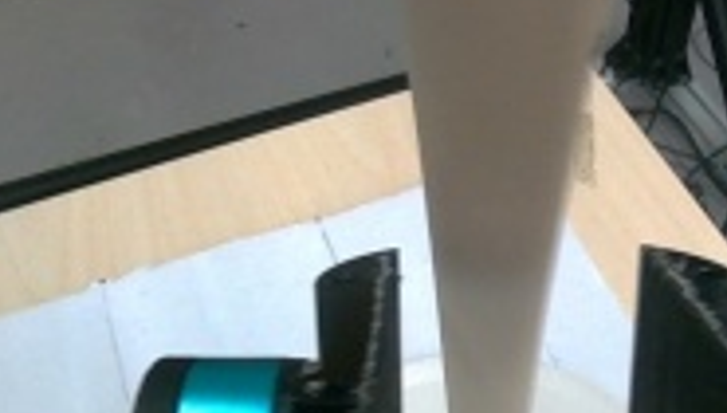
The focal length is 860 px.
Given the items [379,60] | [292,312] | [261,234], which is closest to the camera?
[292,312]

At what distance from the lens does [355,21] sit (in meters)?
1.688

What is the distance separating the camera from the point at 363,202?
529 mm

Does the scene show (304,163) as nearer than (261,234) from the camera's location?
No

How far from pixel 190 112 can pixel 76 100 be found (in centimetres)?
22.0

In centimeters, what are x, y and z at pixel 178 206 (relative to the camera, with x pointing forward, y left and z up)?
(54.6, 11.4, -0.1)

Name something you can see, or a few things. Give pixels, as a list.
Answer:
- pale handle (493,214)

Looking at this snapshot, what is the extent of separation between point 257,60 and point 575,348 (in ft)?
4.245

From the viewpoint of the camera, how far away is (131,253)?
20.64 inches

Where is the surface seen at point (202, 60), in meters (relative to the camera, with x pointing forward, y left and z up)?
(1.656, 0.296, 0.268)

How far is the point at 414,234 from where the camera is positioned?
1.615 feet

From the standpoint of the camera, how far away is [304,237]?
500mm

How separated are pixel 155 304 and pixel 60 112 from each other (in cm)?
122.3

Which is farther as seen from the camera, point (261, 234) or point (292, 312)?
point (261, 234)

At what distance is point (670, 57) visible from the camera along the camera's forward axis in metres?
1.402

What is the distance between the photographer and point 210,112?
1566 mm

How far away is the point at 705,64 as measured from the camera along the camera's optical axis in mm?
1484

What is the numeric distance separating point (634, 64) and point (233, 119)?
0.694 m
